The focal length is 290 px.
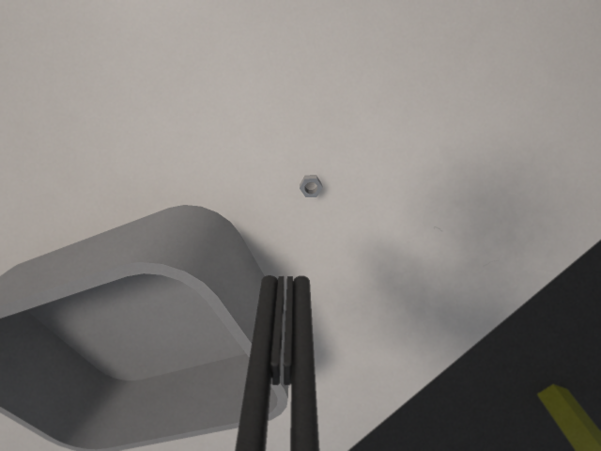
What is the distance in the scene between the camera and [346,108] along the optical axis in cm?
16.7

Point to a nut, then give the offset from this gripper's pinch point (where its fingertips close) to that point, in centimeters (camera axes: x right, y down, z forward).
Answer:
(311, 192), offset (1.3, -4.4, 8.2)

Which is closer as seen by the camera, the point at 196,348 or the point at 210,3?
the point at 210,3

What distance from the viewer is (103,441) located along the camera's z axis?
254 millimetres

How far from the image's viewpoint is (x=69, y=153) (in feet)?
0.598

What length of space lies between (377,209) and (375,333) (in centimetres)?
12.8

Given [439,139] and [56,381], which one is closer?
[439,139]

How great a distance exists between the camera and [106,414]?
27.2cm

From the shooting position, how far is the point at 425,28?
147mm

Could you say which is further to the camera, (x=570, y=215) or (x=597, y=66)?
(x=570, y=215)

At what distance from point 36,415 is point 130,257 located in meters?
0.203

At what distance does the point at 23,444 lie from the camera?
1.258 ft

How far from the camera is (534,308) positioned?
154.7cm

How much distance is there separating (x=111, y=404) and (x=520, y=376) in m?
2.376

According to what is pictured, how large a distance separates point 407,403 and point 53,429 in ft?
7.523

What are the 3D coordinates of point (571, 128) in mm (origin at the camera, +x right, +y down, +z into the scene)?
(160, -58, 172)

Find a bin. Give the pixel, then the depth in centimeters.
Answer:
[133, 334], 26.4 centimeters

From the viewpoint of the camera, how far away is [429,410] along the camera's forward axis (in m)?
2.069

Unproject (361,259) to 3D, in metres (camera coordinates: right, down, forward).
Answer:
(0.047, 0.026, 0.222)
